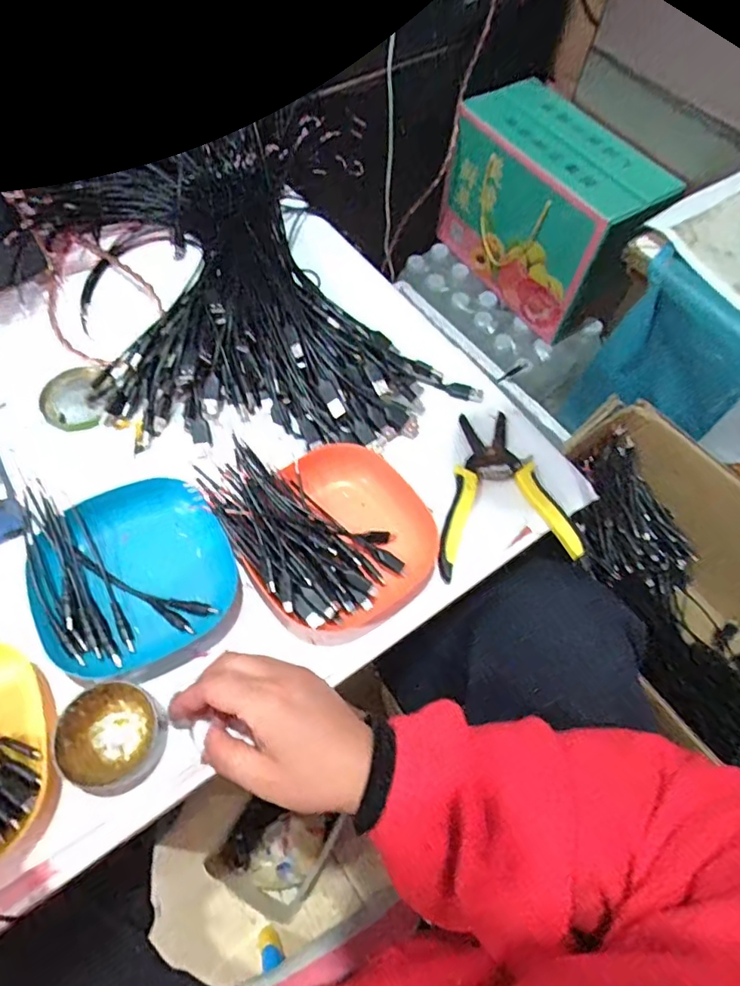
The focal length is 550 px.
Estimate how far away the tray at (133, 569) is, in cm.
41.3
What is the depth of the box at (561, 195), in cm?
88.0
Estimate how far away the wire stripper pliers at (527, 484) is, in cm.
47.0
